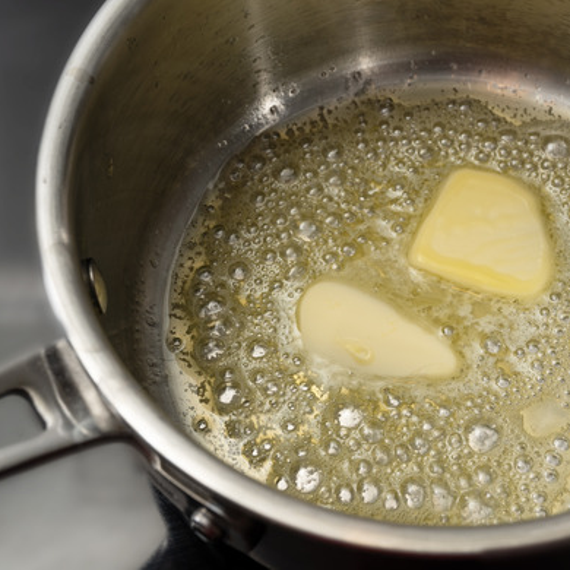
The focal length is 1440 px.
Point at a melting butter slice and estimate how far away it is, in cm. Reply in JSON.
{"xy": [369, 333], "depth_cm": 30.3}
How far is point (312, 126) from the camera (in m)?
0.347
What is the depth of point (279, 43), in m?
0.336
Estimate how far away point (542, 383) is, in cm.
30.2
